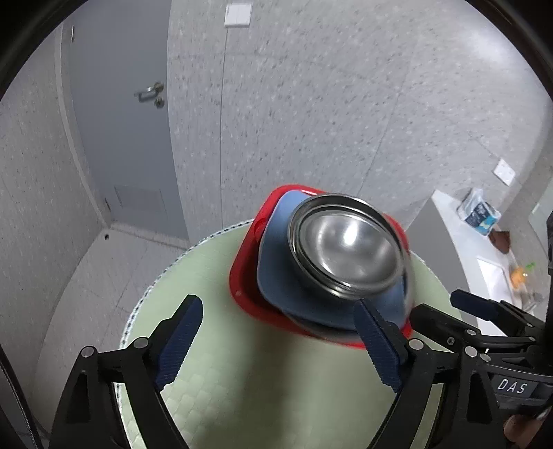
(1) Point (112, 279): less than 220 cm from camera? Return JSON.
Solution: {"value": true}
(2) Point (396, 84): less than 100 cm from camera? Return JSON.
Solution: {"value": true}
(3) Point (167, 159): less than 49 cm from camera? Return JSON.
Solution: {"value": false}
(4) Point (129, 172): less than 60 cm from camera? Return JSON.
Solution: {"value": false}
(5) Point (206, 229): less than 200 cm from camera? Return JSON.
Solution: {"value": true}
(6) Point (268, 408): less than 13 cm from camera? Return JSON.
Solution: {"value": false}
